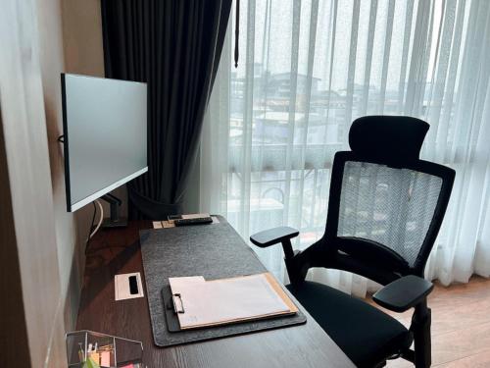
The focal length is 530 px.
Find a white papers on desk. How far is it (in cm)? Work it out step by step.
Pixel: (228, 299)
Edges: (174, 299), (288, 298)
Size in the image = √((288 - 174)² + (299 - 298)²) = 114 px
True size ≈ 28.4 cm
Depth = focal length · true size / size in the image = 530 · 28.4 / 114 = 132.0 cm
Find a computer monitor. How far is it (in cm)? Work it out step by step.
Pixel: (102, 135)
Edges: (94, 199), (108, 78)
Size in the image = √((108 - 94)² + (199 - 78)²) = 122 px
True size ≈ 34.2 cm
Depth = focal length · true size / size in the image = 530 · 34.2 / 122 = 148.6 cm
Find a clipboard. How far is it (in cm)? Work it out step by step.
Pixel: (179, 307)
Edges: (165, 312), (293, 302)
Size in the image = √((293 - 165)² + (312 - 302)²) = 128 px
True size ≈ 31.3 cm
Depth = focal length · true size / size in the image = 530 · 31.3 / 128 = 129.6 cm
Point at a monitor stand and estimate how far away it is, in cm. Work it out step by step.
Pixel: (114, 213)
Edges: (110, 193), (116, 227)
Size in the image = √((116 - 110)² + (227 - 193)²) = 35 px
True size ≈ 11.7 cm
Depth = focal length · true size / size in the image = 530 · 11.7 / 35 = 177.2 cm
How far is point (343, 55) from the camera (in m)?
2.214
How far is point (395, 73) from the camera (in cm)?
231.7
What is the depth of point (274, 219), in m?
2.324
